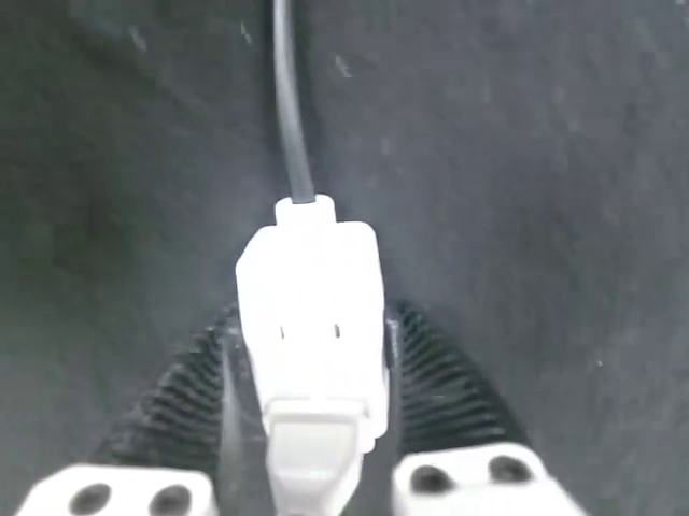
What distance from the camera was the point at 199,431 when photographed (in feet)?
0.29

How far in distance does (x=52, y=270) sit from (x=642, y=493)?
18.9cm

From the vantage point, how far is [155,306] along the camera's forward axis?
12.5 cm

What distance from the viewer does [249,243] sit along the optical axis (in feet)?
0.36

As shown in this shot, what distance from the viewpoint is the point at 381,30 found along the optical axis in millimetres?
97

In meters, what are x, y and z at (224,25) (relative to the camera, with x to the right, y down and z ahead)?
(-0.022, -0.044, 0.096)

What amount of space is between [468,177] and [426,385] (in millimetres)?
47

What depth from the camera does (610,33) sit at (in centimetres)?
9.8

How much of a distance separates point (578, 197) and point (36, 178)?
0.12 metres

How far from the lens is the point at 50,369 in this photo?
13.4 centimetres

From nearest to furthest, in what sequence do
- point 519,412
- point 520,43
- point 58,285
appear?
point 520,43 < point 58,285 < point 519,412

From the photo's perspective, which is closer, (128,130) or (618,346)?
(128,130)

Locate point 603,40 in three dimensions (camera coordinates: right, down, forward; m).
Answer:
(0.053, -0.042, 0.099)

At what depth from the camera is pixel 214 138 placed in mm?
106

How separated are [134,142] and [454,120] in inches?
2.73

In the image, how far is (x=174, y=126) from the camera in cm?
10.5

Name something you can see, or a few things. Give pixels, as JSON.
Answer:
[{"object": "white connector", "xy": [310, 275]}]

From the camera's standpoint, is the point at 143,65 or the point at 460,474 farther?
the point at 143,65
